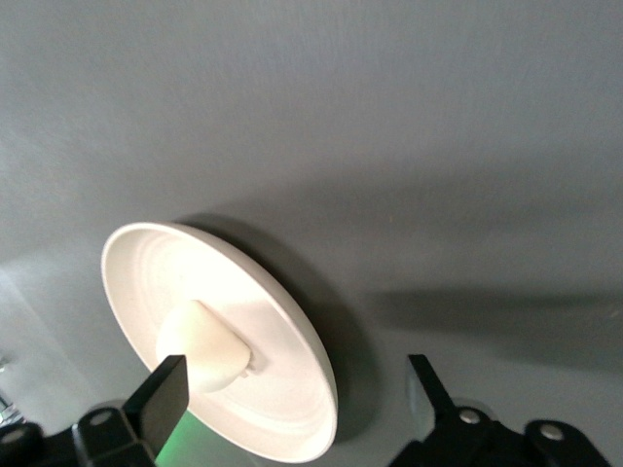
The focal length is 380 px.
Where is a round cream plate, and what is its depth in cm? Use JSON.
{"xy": [187, 294], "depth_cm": 26.7}
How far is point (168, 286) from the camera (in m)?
0.274
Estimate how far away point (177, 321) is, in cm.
24.7
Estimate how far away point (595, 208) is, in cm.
12.4
